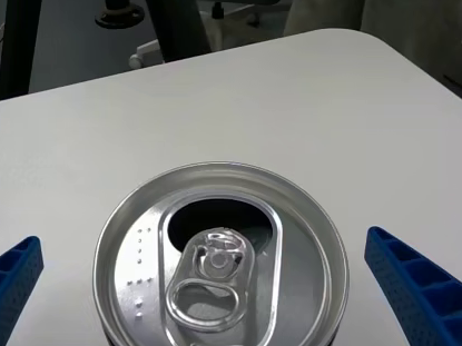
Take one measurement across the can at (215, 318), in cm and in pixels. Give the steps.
Real size ≈ 4.6 cm
Endpoints: (100, 318), (341, 318)
Size in pixels = 341 - 100 = 241 px
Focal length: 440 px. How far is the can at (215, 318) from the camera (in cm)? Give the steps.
Depth = focal length * real size / size in pixels = 440 * 4.6 / 241 = 8.4 cm
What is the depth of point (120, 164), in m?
0.254
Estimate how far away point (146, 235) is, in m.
0.098
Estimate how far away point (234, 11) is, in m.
1.984
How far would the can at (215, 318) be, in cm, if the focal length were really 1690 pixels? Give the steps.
Depth = focal length * real size / size in pixels = 1690 * 4.6 / 241 = 32.3 cm
